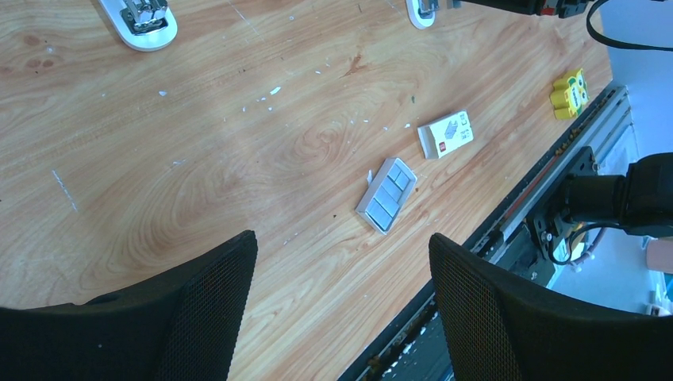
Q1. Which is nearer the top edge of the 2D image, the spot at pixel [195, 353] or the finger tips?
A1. The finger tips.

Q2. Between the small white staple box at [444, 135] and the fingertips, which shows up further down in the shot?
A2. The fingertips.

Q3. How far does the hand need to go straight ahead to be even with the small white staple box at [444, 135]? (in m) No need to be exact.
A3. 0.16 metres.

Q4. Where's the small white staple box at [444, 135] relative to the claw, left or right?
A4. Right.

